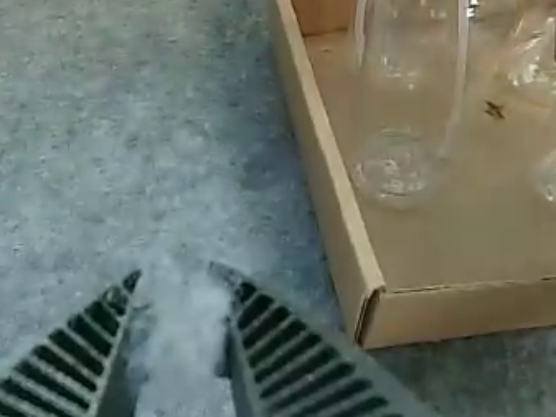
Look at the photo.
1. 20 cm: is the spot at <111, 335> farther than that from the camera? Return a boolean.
false
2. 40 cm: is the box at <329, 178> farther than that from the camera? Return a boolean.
false
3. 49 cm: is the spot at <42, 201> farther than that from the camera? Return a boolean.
false
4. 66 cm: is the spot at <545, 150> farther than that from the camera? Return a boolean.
false
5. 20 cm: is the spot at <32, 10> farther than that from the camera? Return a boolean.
true
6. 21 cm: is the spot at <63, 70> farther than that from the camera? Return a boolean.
true
